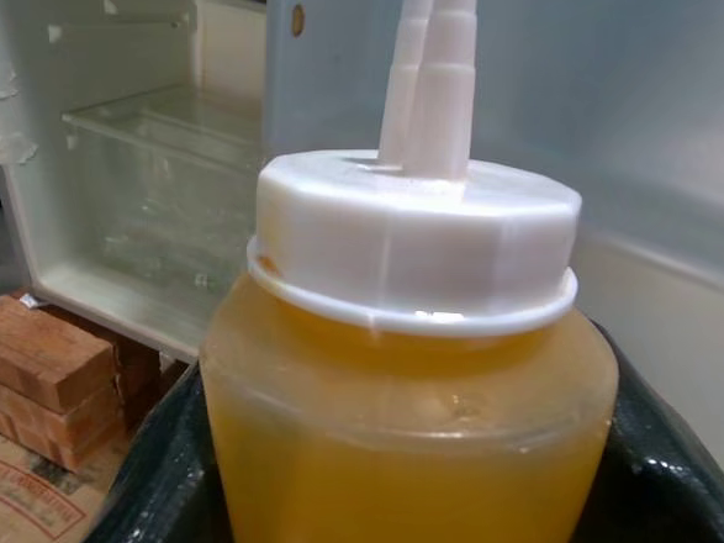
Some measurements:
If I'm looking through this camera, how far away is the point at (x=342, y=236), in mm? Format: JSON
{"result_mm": 55}
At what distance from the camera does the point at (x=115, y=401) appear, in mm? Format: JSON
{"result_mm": 743}
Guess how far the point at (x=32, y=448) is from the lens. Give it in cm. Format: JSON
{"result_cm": 74.5}
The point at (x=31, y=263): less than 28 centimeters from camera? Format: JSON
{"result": false}
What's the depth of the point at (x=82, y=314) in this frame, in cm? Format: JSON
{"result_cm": 69.5}
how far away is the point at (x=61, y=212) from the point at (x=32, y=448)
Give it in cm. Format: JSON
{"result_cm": 36.2}
